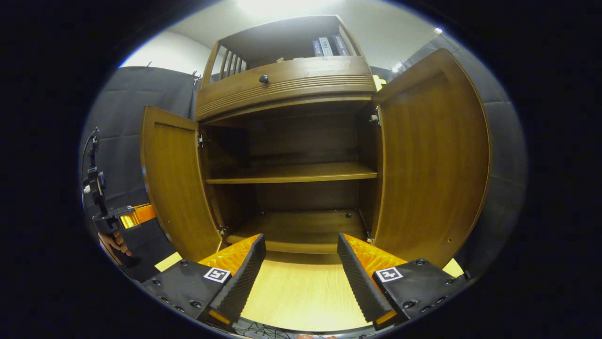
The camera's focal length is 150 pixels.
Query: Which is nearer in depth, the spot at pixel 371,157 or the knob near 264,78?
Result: The knob near 264,78 is nearer.
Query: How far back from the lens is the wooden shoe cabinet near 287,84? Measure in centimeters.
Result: 31.7 cm, roughly.
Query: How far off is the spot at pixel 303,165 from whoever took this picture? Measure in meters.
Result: Depth: 0.583 m.
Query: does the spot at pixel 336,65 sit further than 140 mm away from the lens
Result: yes
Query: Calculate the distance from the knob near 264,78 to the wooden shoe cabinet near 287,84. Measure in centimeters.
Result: approx 6.7 cm
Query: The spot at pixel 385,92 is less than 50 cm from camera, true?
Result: yes
